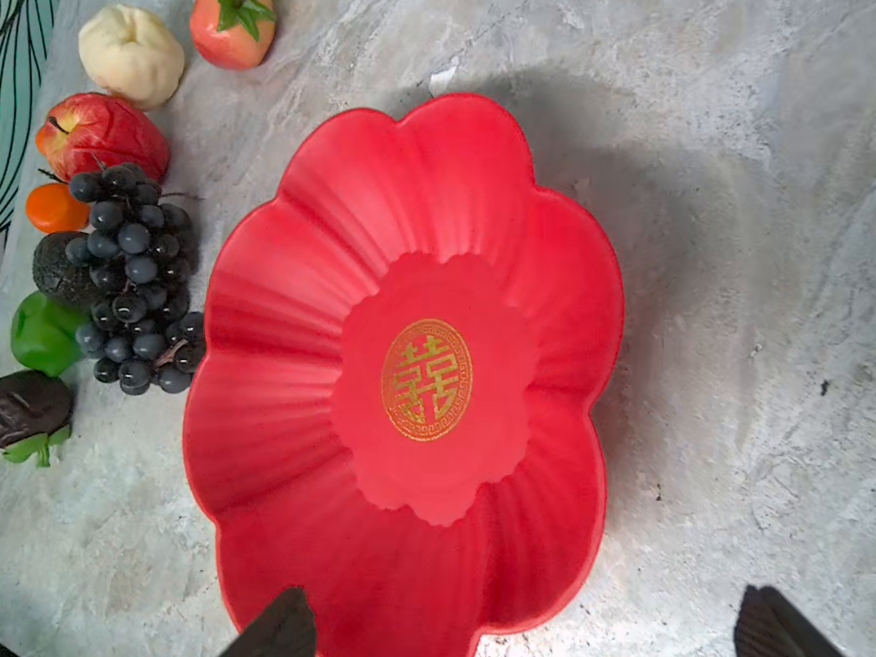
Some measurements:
Prompt: In the approach direction, what's the distance between the fingertips and the red bowl at pixel (415,303)?
Response: 209 mm

Prompt: Is the gripper's aim off the red bowl at pixel (415,303) by no more than 30 mm? Return a boolean.
Response: False

